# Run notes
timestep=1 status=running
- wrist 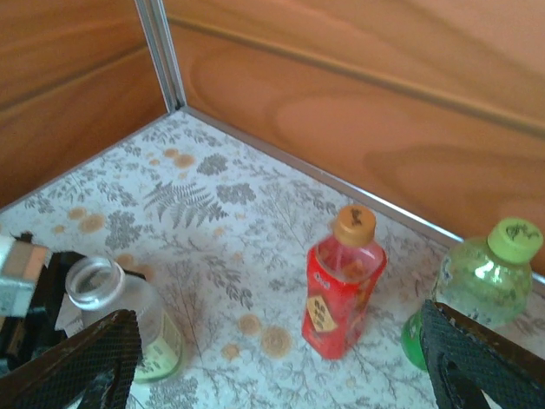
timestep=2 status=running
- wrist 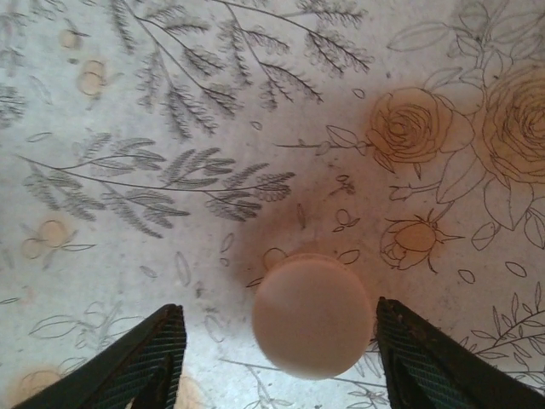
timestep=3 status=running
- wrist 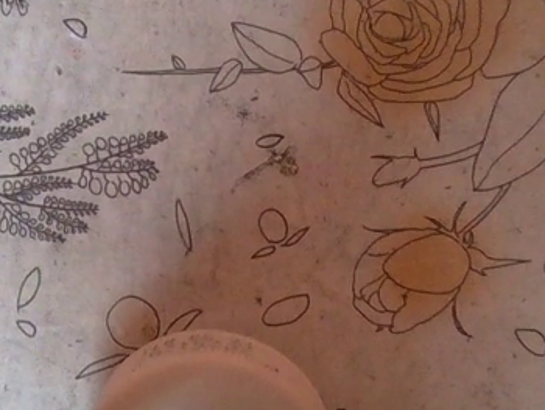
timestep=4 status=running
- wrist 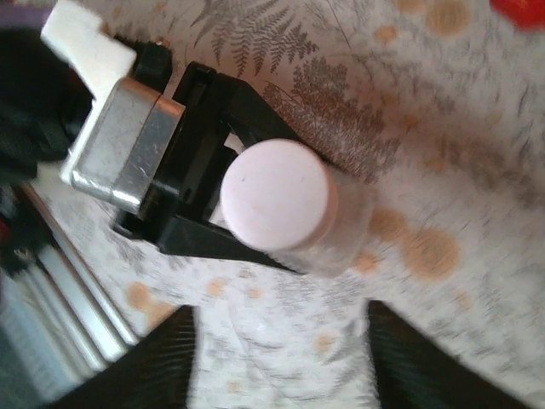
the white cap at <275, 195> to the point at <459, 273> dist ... 23.0 centimeters
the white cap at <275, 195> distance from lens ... 11.3 centimeters
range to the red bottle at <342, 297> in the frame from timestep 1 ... 28.1 centimeters
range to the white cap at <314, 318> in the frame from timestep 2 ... 10.5 centimeters
